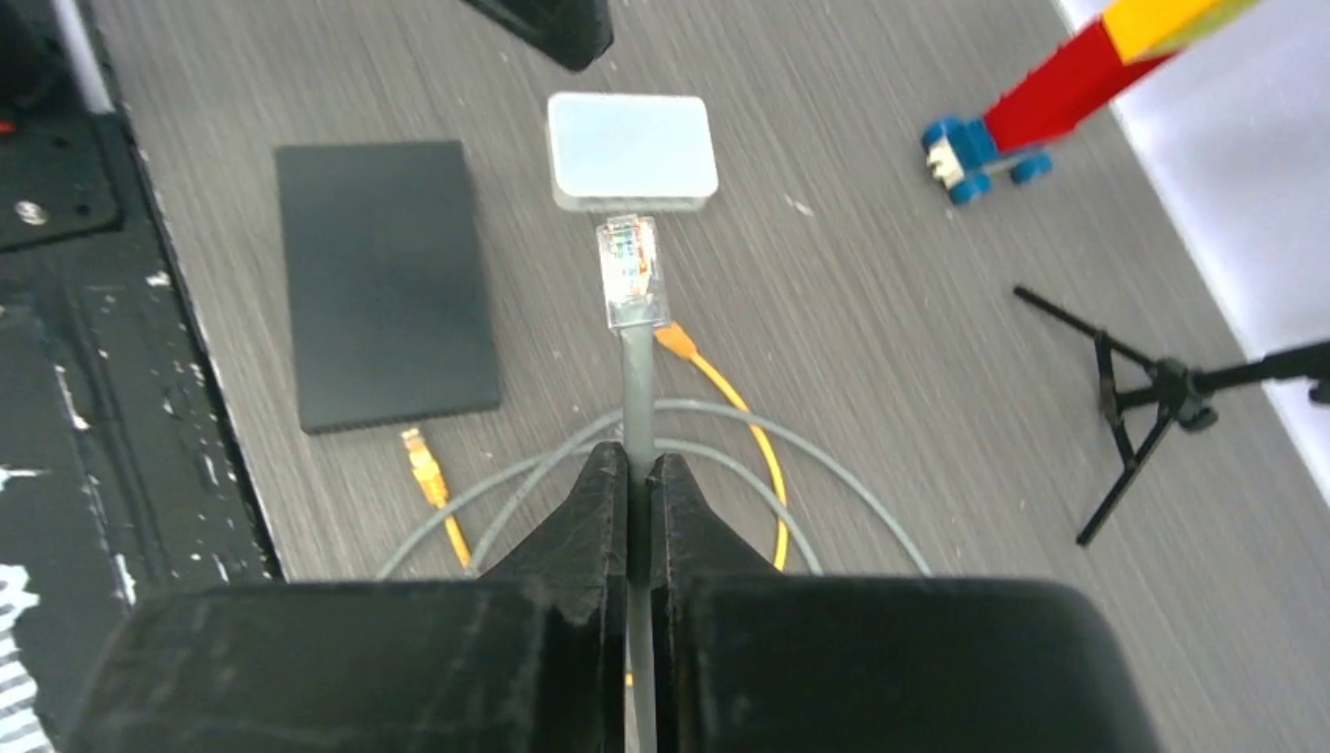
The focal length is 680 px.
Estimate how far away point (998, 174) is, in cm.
52.6
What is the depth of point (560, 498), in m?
0.39
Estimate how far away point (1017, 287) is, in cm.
49.9
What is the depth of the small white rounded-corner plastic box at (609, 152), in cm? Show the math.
Physical size ~ 10.5 cm
Endpoints: (549, 152), (712, 152)
Apparent size = 712 - 549 = 163 px
Depth = focal length * physical size / apparent size = 680 * 10.5 / 163 = 43.8 cm
